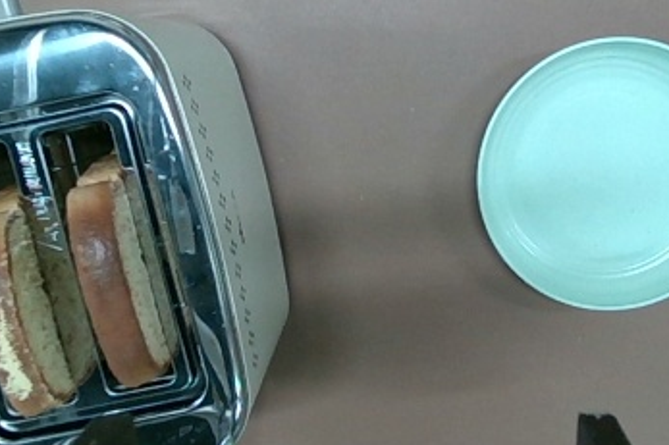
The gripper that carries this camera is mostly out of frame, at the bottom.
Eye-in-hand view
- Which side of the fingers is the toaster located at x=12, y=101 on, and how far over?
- Close to 7.0 inches left.
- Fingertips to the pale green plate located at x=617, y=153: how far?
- 16.6 inches.
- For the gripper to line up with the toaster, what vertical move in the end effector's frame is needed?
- Moving 2.6 inches up aligns it.
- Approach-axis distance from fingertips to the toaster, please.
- That'd be 7.8 inches.
